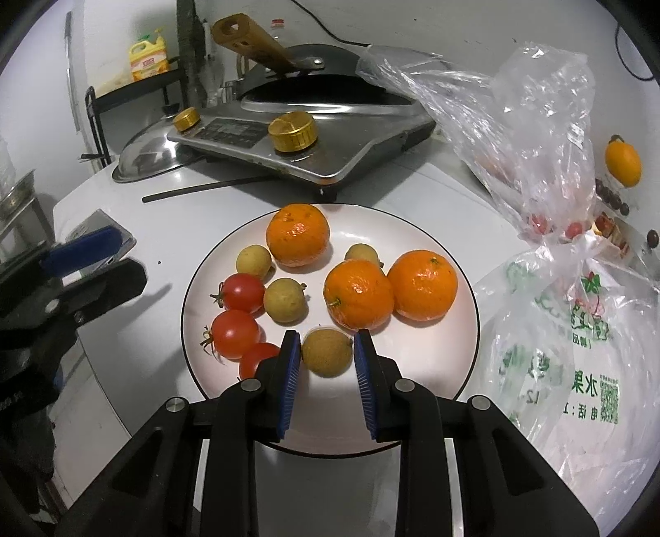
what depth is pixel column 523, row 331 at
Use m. 0.149 m.
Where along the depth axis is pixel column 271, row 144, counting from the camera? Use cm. 20.9 cm.
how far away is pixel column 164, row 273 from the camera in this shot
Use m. 0.190 m.
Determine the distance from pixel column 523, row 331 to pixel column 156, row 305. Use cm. 28.8 cm.
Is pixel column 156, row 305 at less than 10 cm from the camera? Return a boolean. False
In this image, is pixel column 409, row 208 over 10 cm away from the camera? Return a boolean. True
